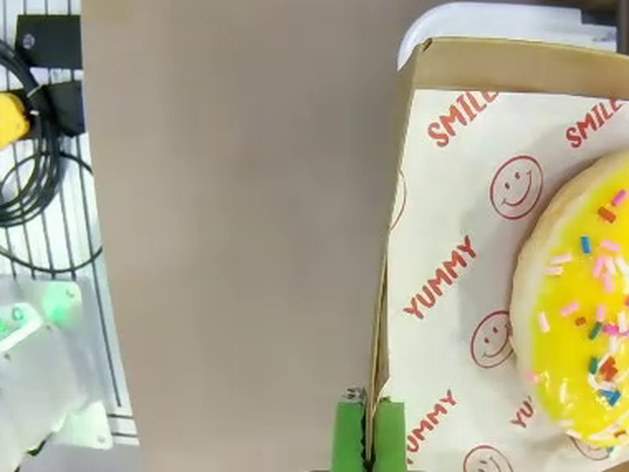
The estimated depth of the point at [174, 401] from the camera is fifty-four centimetres.
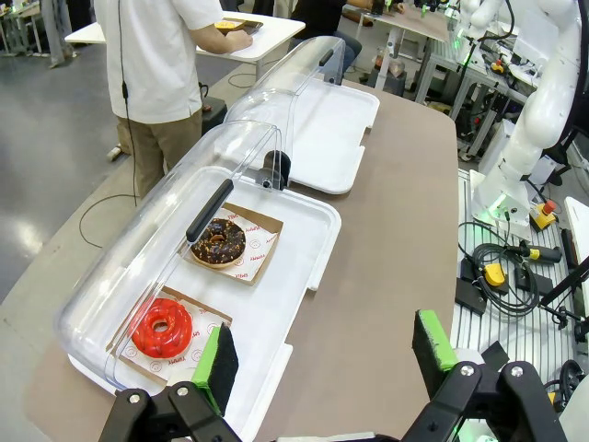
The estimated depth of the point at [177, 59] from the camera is seventy-eight centimetres.
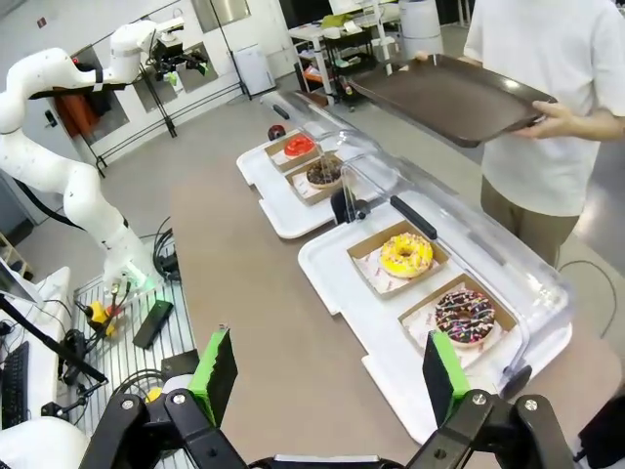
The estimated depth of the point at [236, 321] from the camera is sixty-six centimetres.
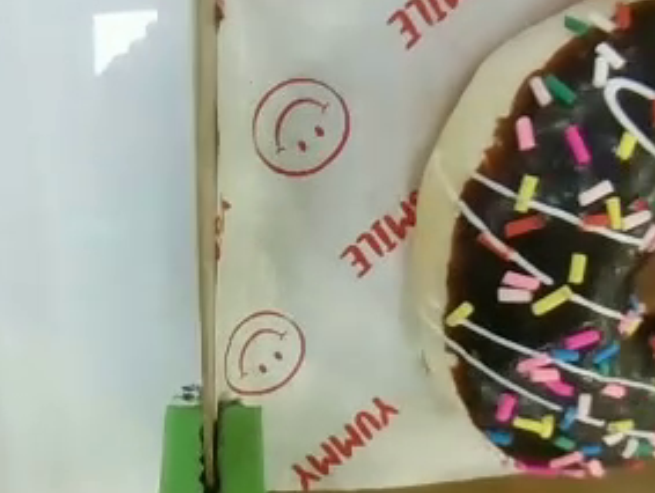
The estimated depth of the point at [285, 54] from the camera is fifteen centimetres.
